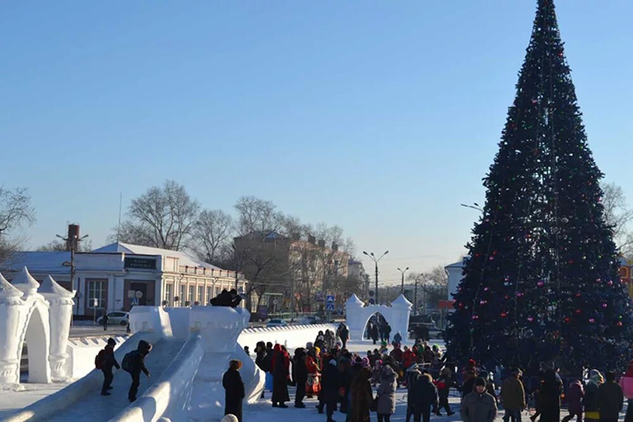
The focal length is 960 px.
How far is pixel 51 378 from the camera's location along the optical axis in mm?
25719

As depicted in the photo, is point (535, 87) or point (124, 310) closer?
point (535, 87)

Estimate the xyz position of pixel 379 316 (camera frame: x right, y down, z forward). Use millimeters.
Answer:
(3649, 6107, 55562)

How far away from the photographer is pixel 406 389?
2542 cm

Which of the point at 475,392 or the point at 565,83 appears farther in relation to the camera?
the point at 565,83

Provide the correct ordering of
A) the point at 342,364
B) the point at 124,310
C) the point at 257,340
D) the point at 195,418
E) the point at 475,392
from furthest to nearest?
the point at 124,310
the point at 257,340
the point at 342,364
the point at 195,418
the point at 475,392

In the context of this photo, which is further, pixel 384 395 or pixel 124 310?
pixel 124 310

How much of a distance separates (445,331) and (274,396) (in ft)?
14.8

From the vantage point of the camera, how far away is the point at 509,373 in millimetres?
20234

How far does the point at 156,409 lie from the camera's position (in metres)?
11.1

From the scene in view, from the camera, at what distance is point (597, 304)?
20.3 m

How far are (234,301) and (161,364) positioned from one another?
3648 mm

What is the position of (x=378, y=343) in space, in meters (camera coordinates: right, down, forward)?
(3.21, 6.82, 49.31)

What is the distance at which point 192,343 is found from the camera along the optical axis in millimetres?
16031

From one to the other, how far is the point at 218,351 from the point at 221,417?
1279 millimetres

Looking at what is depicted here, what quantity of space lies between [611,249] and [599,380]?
16.4 ft

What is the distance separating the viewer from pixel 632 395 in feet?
50.5

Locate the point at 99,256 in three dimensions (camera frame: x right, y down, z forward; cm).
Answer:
(-1646, 348, 7281)

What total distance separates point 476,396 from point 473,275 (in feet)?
30.8

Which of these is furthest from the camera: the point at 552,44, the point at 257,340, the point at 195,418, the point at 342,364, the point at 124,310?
the point at 124,310

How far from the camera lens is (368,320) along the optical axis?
52.2 meters

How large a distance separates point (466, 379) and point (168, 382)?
240 inches

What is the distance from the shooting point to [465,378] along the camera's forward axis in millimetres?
16734
